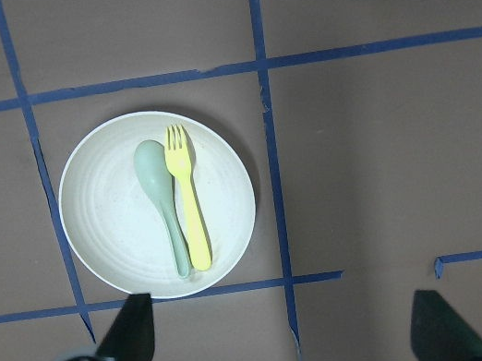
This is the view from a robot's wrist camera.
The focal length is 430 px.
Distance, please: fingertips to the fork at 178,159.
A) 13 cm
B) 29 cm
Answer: B
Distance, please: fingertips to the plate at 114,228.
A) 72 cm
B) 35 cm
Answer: B
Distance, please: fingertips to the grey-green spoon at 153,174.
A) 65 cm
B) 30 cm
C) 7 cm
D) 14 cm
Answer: B
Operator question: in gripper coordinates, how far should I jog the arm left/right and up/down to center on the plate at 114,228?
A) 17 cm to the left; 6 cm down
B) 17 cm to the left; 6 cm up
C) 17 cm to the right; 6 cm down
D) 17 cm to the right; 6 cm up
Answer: A
